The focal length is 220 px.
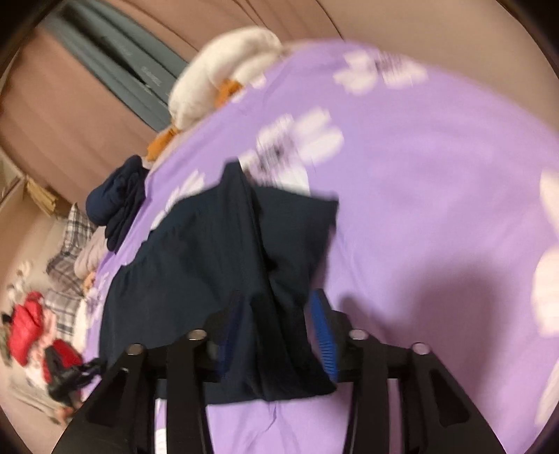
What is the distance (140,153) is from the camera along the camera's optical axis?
1.180 metres

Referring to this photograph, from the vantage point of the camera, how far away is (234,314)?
0.090m

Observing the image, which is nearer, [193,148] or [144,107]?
[193,148]

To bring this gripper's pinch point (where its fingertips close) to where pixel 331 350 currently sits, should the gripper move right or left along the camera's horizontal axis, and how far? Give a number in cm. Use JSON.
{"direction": "right", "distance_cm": 1.8}

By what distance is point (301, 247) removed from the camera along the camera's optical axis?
16.3 centimetres

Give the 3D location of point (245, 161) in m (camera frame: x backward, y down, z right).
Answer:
(-0.374, -0.140, -0.061)

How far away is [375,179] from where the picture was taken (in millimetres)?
188

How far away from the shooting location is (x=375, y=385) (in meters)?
0.049

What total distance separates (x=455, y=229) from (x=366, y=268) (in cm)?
7.8

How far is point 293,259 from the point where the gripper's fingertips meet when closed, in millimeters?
35

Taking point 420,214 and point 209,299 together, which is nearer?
point 420,214

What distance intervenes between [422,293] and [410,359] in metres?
0.076

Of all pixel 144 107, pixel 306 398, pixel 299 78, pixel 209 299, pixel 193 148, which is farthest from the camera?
pixel 144 107

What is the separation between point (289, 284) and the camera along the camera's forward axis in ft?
0.476

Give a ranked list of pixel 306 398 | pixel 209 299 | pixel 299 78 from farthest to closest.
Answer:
pixel 299 78 > pixel 209 299 > pixel 306 398

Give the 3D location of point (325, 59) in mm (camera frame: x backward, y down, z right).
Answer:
(-409, -471, 122)

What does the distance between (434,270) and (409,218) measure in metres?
0.049

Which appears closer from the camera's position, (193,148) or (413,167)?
(413,167)

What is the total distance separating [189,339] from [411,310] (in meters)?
0.131

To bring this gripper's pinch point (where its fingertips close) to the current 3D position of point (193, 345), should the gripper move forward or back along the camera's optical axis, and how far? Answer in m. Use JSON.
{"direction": "back", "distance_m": 0.063}

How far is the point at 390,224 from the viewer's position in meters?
0.157

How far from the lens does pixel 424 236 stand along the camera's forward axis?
13.4cm

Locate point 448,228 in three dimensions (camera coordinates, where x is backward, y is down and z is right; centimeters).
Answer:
(-12.4, -0.7, 12.8)

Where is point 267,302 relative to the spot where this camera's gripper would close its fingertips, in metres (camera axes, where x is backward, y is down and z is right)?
(-0.001, 0.004, -0.008)

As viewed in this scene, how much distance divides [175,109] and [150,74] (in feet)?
2.137

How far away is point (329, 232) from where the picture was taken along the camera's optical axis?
0.187 metres

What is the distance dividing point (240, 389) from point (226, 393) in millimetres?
23
